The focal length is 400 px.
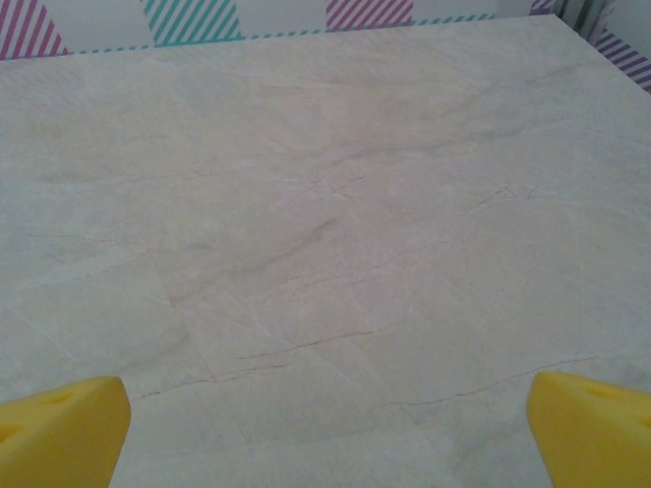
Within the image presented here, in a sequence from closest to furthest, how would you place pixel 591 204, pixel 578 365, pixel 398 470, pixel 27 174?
1. pixel 398 470
2. pixel 578 365
3. pixel 591 204
4. pixel 27 174

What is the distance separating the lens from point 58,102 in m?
0.318

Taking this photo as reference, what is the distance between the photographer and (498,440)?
146 millimetres

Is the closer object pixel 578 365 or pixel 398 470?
pixel 398 470

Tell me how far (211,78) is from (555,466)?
34.0 cm

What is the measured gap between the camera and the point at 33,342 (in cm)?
18.0

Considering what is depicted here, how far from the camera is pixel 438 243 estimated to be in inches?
8.18

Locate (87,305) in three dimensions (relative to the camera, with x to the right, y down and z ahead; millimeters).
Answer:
(-113, 29, 192)

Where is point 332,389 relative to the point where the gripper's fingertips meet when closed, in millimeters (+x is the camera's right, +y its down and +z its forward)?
(3, 23, 68)

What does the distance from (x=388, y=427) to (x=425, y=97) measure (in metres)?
0.240

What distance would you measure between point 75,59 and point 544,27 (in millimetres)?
438

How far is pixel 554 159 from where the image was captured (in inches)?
9.75

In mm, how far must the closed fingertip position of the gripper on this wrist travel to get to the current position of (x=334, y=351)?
80

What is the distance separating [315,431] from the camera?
15.1cm

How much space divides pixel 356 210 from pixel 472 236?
0.063 meters

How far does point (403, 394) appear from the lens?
15.9cm

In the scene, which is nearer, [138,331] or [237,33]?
[138,331]

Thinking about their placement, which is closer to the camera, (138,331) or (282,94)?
(138,331)

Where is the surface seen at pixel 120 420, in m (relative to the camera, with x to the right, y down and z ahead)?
(-0.046, 0.040, 0.091)

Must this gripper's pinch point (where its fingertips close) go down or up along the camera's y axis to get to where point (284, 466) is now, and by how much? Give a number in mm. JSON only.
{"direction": "down", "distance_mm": 45}

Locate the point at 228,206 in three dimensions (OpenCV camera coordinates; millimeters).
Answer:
(-54, -22, 232)

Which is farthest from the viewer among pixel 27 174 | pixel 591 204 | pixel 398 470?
pixel 27 174

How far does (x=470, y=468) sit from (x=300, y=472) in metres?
0.061

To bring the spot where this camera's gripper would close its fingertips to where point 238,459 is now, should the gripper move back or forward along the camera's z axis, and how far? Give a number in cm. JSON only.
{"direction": "forward", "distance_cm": 5.3}

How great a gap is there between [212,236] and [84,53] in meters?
0.321

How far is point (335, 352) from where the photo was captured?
6.76 inches

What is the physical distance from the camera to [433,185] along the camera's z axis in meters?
0.236
